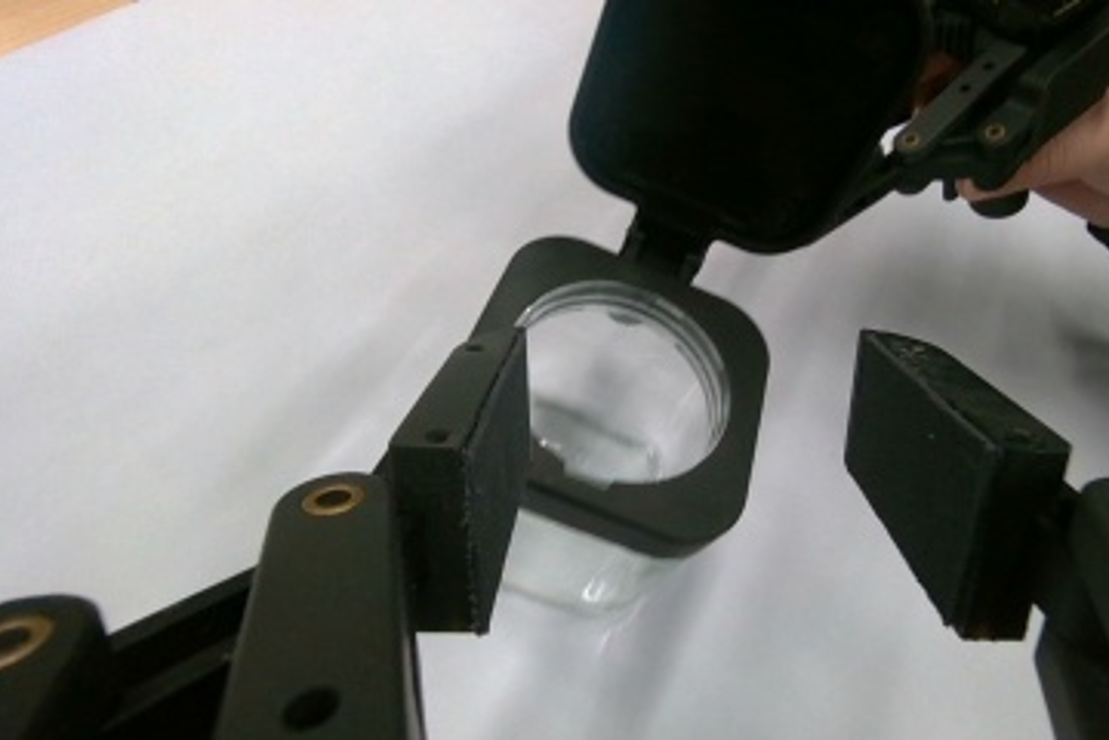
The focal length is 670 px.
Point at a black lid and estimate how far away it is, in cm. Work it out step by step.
Location: (747, 94)
Edges: (571, 126), (888, 126)
Apparent span = 888 - 571 = 317 px
Physical span ~ 7.8 cm
Distance = focal length * physical span / apparent span = 670 * 7.8 / 317 = 16.5 cm
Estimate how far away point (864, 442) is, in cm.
10.3
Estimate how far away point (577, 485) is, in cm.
14.3
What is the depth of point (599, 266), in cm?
17.8
